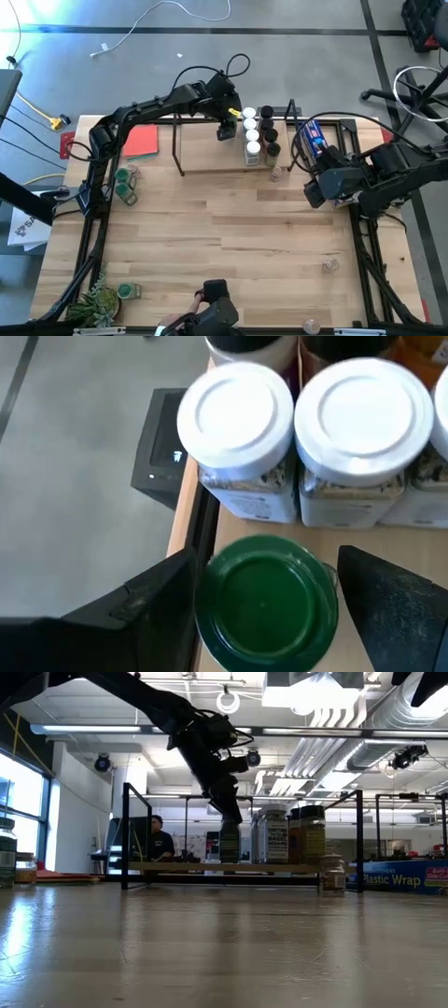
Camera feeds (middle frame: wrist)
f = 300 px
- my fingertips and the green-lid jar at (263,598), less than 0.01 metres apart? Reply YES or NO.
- NO.
